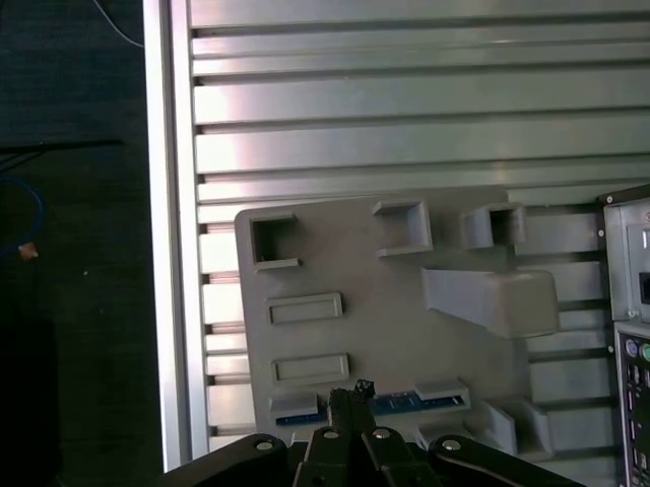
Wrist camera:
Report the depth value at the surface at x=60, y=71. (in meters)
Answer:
1.153 m.
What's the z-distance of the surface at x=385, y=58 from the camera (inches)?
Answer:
12.8 in.
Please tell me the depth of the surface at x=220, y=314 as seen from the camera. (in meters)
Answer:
0.316 m.
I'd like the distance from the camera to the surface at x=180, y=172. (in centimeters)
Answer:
31.8 cm.
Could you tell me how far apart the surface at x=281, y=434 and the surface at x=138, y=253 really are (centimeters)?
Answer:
96.2 cm.
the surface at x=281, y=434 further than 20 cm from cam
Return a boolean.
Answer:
True
